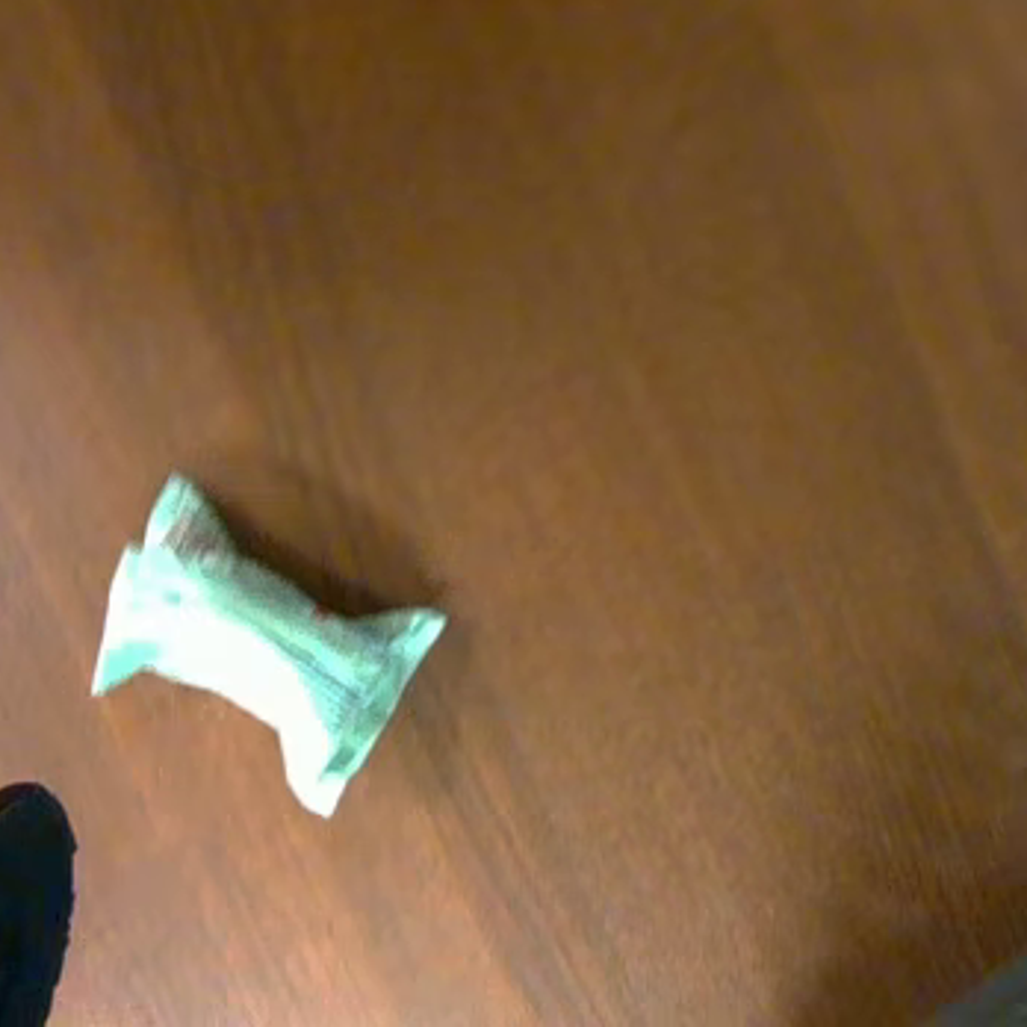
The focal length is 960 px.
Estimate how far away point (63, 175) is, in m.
0.377
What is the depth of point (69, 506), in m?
0.376
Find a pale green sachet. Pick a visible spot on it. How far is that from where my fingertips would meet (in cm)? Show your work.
Where the fingertips would meet: at (597, 837), depth ≈ 9.5 cm
Pale green sachet: at (213, 624), depth ≈ 34.2 cm
Ahead = object depth - fingertip depth = 34.2 - 9.5 = 24.7 cm
Right of the fingertips ≈ -14.0 cm
Down from the fingertips ≈ 1.1 cm
Total distance = √(ahead² + right² + down²) = √(24.7² + (-14.0)² + 1.1²) = 28.4 cm
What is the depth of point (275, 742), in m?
0.387
